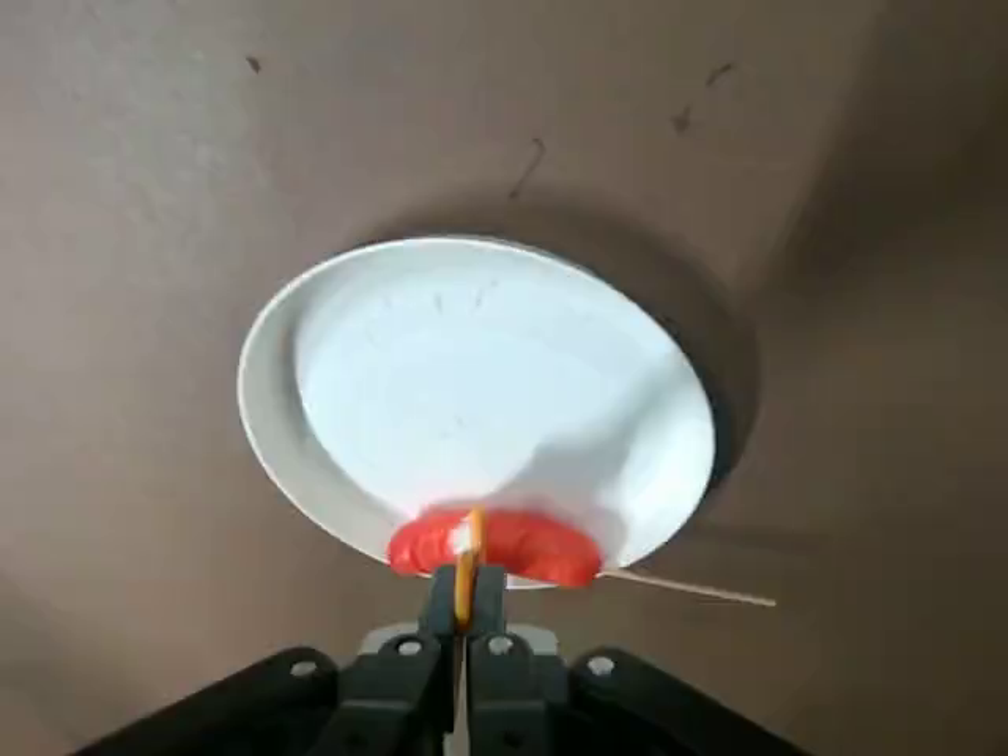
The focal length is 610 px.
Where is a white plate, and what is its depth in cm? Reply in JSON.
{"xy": [426, 370], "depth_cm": 23.3}
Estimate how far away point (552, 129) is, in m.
0.175
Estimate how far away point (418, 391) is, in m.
0.240
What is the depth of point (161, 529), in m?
0.339
